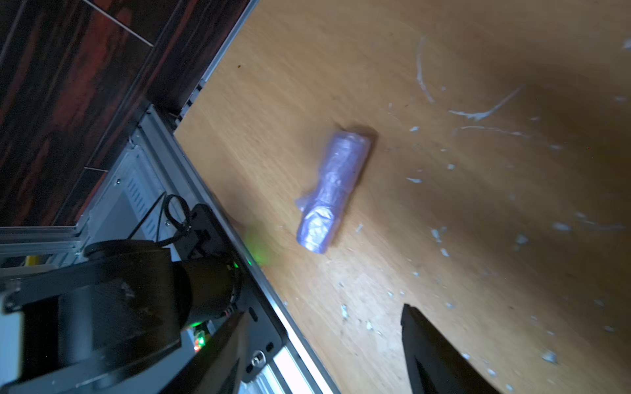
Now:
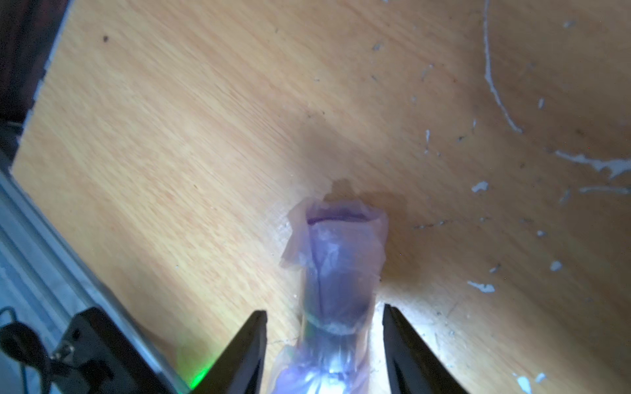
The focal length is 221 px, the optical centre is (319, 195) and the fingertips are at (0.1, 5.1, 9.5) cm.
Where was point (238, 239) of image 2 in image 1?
[290, 162]
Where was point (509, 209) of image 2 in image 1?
[428, 139]
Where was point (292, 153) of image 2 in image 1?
[323, 116]
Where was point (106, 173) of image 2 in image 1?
[226, 131]
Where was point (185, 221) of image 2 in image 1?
[263, 154]
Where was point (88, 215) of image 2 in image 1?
[211, 153]
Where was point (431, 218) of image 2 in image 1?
[390, 145]
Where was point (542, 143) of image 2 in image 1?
[444, 106]
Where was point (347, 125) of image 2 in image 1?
[351, 102]
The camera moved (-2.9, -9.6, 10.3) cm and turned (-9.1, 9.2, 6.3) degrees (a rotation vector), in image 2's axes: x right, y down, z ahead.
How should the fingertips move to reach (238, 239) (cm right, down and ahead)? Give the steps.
Same point in image 1: (290, 162)
Lens distortion: small
With the camera's turn undone = (290, 162) rotated by (9.1, -9.2, -6.3) degrees = (245, 129)
Shift in y = 129 − 239 = -110 px
Pixels from centre = 129 − 195 = -66 px
Depth = (focal length × move down − pixels from centre × move ahead) / shift = (221 × (-9.6) − (-66) × 10.3) / (-110) = (-2121.6 − (-679.8)) / (-110) = -1441.8 / (-110) = 13.1 cm
Right of the camera ≈ -4.8 cm
Down from the camera ≈ 2.4 cm
From the fingertips = (right, down, depth) − fingertips = (-4.8, 2.4, 13.1) − (0.1, 5.1, 9.5) = (-4.9, -2.7, 3.6) cm
Between the fingers? no
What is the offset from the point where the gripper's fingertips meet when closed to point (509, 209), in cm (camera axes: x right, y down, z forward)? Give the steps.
Same point in image 1: (428, 139)
Lens distortion: small
With the camera's turn undone = (428, 139) rotated by (9.1, -9.2, -6.3) degrees = (383, 95)
Shift in x = 383 − 509 = -126 px
Pixels from centre = 383 − 319 = 64 px
Depth = (focal length × move right − pixels from centre × move ahead) / shift = (221 × (-2.9) − 64 × 10.3) / (-126) = (-640.9 − 659.2) / (-126) = -1300.1 / (-126) = 10.3 cm
Right of the camera = (x − centre x) × depth / focal length = (509 − 319) × 10.3 / 221 = 8.9 cm
Down from the camera = (y − centre y) × depth / focal length = (209 − 195) × 10.3 / 221 = 0.7 cm
From the fingertips = (right, down, depth) − fingertips = (8.9, 0.7, 10.3) − (0.1, 5.1, 9.5) = (8.8, -4.4, 0.8) cm
Between the fingers? no
